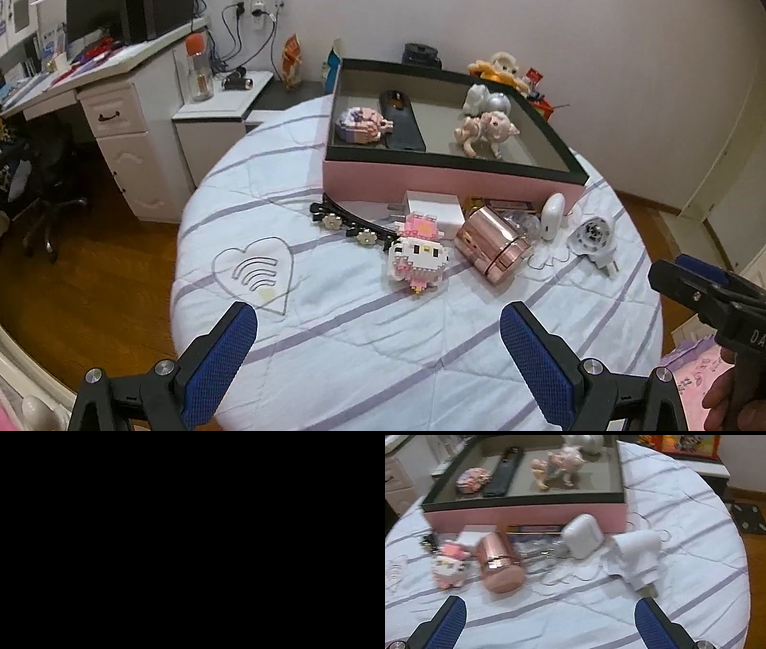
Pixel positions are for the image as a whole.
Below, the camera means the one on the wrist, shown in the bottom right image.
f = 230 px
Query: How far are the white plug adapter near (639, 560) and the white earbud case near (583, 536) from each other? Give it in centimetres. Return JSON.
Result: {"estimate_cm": 6.7}
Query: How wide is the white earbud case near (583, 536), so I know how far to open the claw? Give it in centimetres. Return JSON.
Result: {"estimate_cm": 4.2}
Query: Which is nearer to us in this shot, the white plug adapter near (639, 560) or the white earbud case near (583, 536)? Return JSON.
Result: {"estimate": "white plug adapter"}
